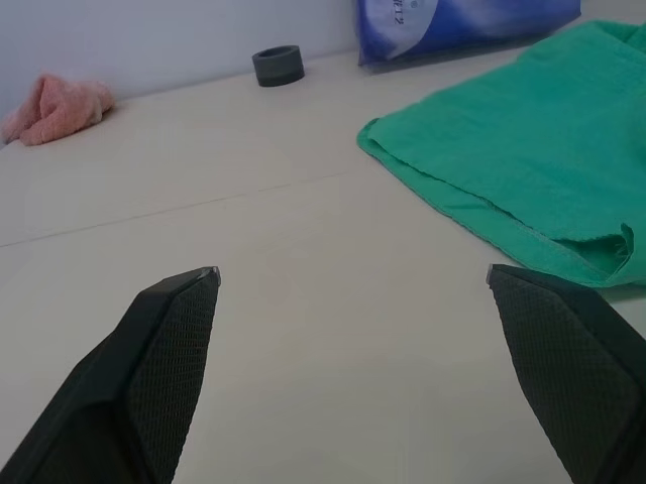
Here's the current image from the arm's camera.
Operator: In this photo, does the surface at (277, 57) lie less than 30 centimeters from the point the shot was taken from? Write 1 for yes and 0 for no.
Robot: 0
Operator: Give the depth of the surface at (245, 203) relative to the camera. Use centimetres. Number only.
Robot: 27.1
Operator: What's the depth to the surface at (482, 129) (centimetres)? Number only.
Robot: 29.2
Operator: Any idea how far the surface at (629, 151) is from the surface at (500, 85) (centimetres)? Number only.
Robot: 13.4
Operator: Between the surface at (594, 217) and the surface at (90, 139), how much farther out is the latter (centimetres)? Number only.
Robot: 27.9
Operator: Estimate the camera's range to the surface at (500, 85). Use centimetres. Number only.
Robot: 33.1
